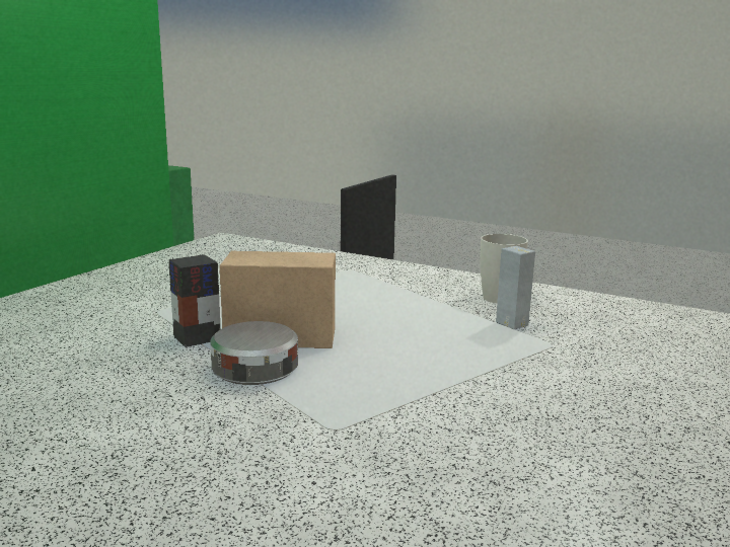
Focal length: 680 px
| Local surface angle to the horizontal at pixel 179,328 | 90° |
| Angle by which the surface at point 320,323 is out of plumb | 0° |
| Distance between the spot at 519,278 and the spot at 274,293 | 10.9in |
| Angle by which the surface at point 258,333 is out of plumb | 90° |
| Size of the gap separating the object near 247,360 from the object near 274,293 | 0.4in |
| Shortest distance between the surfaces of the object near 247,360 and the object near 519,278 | 10.1in |
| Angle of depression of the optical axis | 17° |
